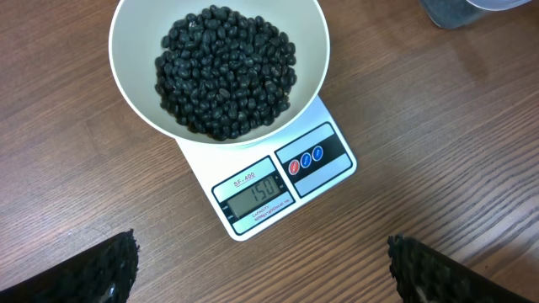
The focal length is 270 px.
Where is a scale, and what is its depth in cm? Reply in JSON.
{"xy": [264, 178], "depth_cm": 27.6}
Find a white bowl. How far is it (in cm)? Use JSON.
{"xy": [145, 18], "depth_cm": 23.1}
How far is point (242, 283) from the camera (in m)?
0.278
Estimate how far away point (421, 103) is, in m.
0.325
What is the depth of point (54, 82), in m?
0.295
